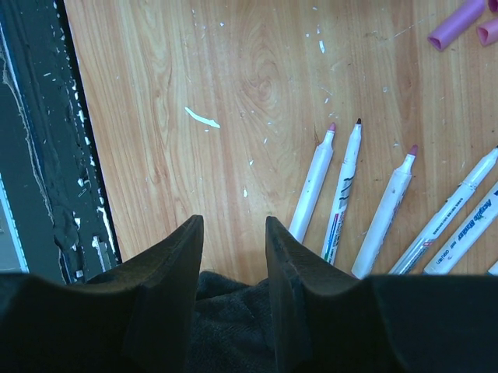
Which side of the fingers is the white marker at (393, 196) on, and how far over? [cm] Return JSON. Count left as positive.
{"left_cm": -11.0}

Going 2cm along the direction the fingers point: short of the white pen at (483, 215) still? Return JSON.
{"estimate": true}

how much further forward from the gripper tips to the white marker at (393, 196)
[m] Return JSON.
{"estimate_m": 0.050}

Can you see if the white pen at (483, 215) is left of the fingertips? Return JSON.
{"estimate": false}

